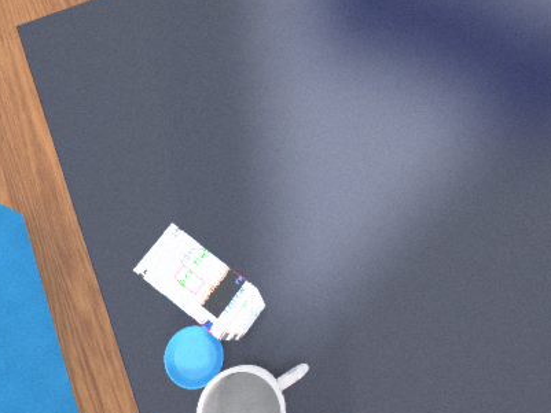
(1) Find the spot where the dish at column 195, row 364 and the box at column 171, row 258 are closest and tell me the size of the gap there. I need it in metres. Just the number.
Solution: 0.013
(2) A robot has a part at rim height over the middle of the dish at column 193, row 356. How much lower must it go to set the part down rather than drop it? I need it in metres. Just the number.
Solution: 0.012
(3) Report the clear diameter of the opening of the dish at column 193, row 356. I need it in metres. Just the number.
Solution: 0.073
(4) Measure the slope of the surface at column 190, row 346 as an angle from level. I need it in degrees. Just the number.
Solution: 0
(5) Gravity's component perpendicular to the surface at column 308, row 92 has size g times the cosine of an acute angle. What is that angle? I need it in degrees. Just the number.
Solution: 0
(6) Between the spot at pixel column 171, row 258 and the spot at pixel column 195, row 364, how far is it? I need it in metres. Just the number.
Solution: 0.261
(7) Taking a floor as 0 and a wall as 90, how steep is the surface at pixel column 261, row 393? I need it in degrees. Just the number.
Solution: 0
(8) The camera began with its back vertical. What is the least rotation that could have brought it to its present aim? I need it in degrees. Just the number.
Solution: 76
